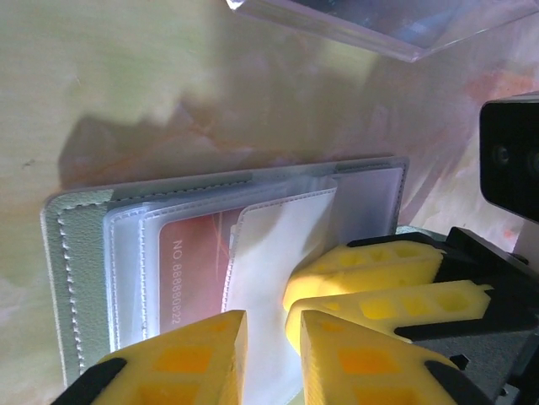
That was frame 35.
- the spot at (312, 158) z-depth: 13.0 cm
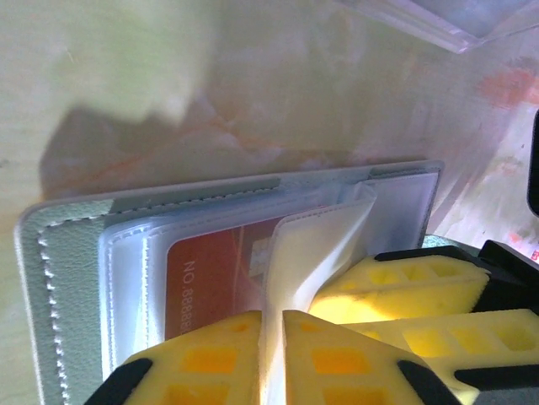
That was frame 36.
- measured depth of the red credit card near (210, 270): 8.0 cm
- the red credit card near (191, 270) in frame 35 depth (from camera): 9.9 cm
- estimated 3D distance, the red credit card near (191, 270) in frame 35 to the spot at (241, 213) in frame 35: 2.3 cm
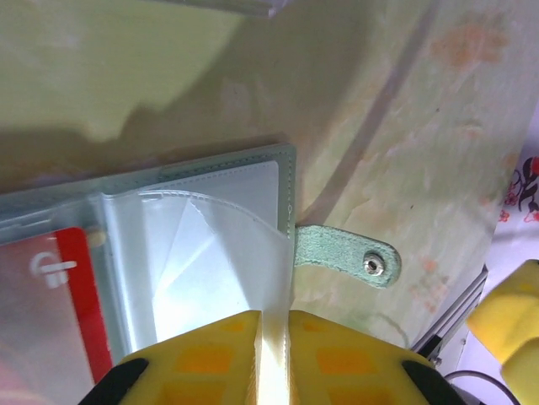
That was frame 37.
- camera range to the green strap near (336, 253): 15.7 cm
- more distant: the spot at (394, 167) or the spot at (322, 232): the spot at (394, 167)
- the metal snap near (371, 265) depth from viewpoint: 14.9 cm
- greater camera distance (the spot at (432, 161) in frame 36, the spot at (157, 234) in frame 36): the spot at (432, 161) in frame 36
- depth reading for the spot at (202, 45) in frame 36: 6.7 cm
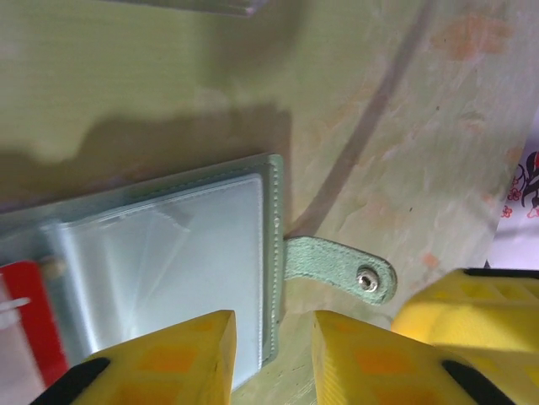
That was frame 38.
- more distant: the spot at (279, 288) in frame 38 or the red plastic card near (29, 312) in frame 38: the spot at (279, 288) in frame 38
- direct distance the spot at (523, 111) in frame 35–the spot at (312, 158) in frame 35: 7.7 cm
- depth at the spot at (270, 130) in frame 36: 8.6 cm
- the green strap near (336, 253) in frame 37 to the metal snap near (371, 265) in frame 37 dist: 1.7 cm
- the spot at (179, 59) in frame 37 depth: 9.7 cm
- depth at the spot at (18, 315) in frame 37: 8.0 cm
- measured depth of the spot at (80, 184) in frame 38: 8.4 cm
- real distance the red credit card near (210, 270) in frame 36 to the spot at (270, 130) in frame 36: 3.8 cm
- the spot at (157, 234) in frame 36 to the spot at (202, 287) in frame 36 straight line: 1.9 cm
